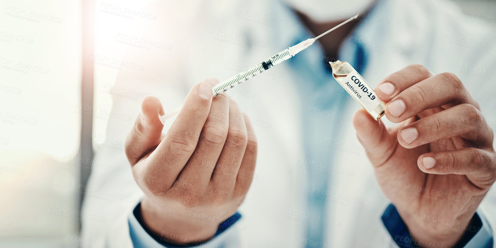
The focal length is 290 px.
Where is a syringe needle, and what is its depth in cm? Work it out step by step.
Location: (258, 68)
Edge pixels: (160, 120), (356, 16)
Size in the image = √((356 − 160)² + (120 − 16)²) = 222 px
Physical size ≈ 14.5 cm
Depth = focal length × physical size / size in the image = 290 × 14.5 / 222 = 18.9 cm
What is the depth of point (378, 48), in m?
0.230
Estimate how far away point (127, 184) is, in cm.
22.6
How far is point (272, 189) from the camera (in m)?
0.226
